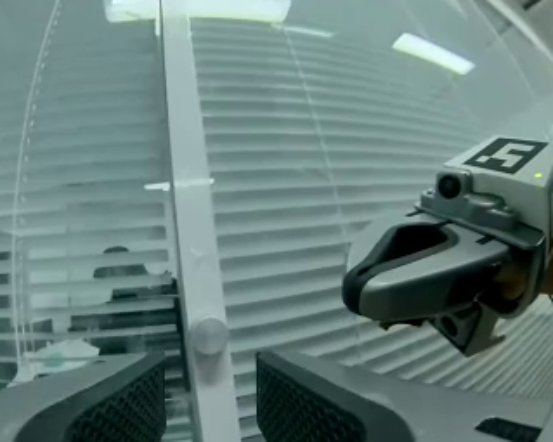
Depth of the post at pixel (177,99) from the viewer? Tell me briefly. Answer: About 0.211 meters.
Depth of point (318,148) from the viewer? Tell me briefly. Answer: About 0.307 meters.
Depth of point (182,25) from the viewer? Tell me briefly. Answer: About 0.238 meters.
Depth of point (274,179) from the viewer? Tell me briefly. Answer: About 0.275 meters.
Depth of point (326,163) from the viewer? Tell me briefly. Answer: About 0.306 meters.
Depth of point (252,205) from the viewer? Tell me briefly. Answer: About 0.258 meters.
